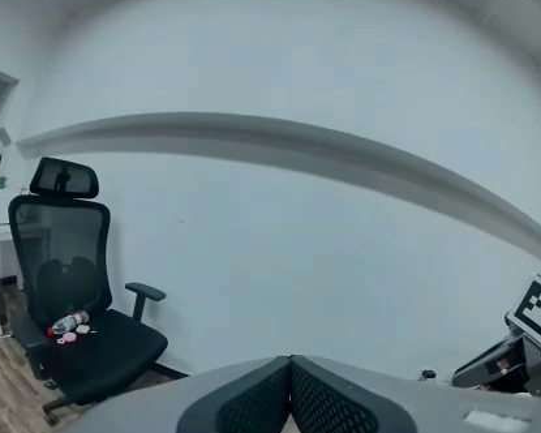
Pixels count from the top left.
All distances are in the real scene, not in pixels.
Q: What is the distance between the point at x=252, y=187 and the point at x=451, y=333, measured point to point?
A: 55.0 inches
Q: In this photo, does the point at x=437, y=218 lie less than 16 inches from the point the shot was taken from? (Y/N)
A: N
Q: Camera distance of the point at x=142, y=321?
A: 39.1 inches
